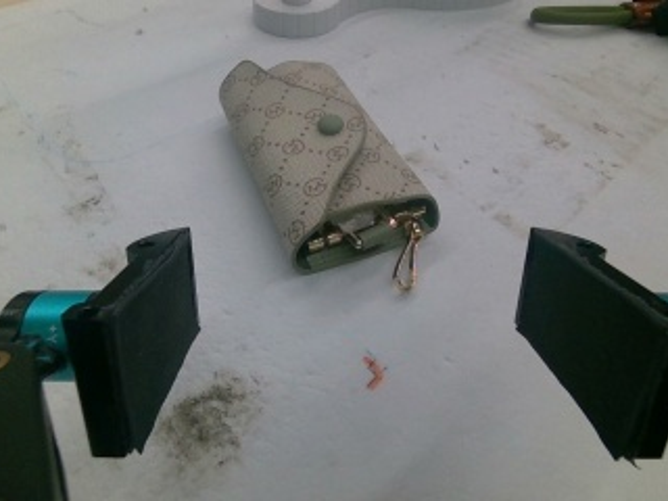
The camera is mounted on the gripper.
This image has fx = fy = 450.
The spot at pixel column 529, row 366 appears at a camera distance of 6.1 inches.
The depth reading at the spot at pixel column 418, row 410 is 5.6 inches.
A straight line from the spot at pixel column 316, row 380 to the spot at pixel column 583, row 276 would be 3.5 inches long.
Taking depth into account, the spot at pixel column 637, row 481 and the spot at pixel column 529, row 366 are 1.6 inches apart.
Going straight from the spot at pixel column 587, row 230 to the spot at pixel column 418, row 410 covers 4.5 inches.
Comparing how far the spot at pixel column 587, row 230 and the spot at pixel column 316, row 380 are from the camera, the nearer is the spot at pixel column 316, row 380.
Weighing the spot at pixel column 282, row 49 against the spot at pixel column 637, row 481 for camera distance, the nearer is the spot at pixel column 637, row 481.
